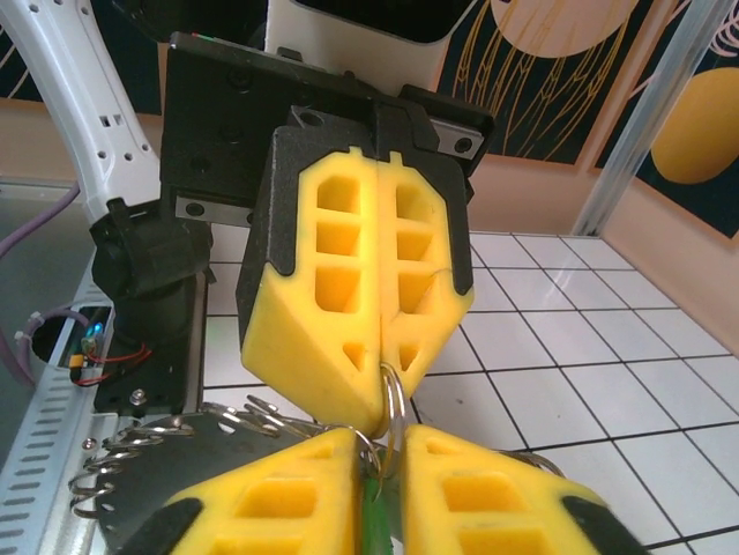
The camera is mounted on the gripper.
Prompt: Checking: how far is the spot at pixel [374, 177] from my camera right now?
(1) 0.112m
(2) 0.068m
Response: (1)

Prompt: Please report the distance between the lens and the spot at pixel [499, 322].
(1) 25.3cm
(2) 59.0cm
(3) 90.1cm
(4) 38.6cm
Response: (2)

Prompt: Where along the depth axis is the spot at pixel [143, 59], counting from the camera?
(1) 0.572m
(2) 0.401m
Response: (1)

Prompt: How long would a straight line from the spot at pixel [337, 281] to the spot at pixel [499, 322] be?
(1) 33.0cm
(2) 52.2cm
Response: (2)

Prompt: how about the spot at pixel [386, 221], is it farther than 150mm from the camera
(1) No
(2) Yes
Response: (1)

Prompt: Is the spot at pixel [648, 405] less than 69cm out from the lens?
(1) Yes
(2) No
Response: (1)

